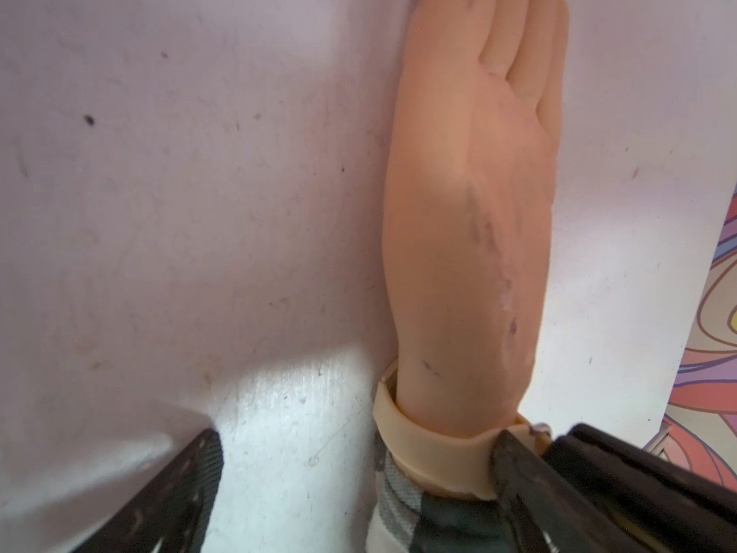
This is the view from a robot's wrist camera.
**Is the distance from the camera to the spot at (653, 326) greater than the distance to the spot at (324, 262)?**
yep

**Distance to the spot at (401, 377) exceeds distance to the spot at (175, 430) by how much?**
2.7 cm more distance.

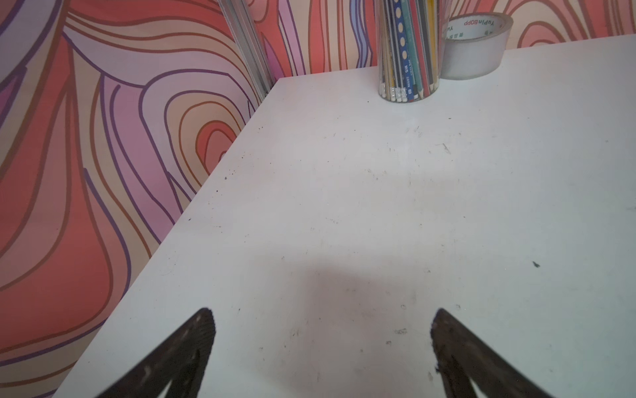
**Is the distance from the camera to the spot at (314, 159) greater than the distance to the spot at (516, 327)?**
yep

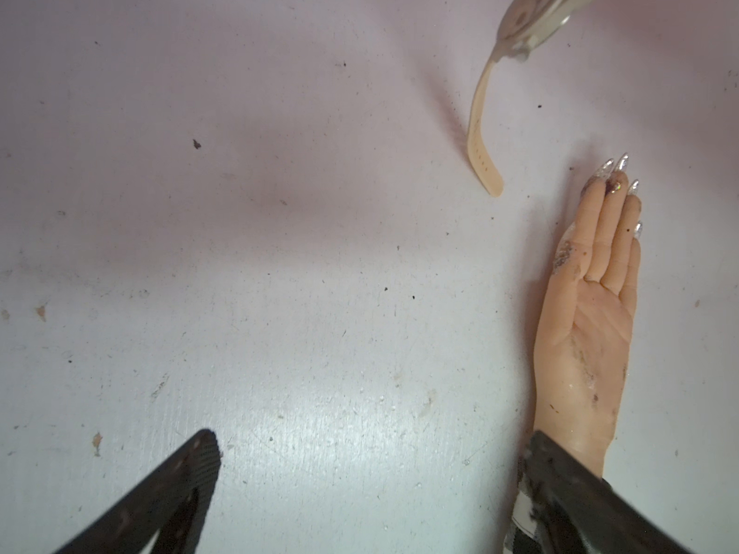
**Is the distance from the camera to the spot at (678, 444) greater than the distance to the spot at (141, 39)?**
yep

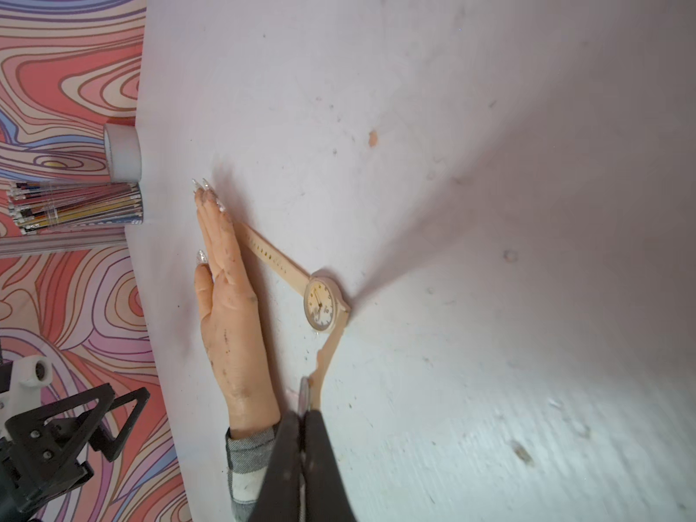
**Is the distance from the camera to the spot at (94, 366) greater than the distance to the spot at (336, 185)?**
yep

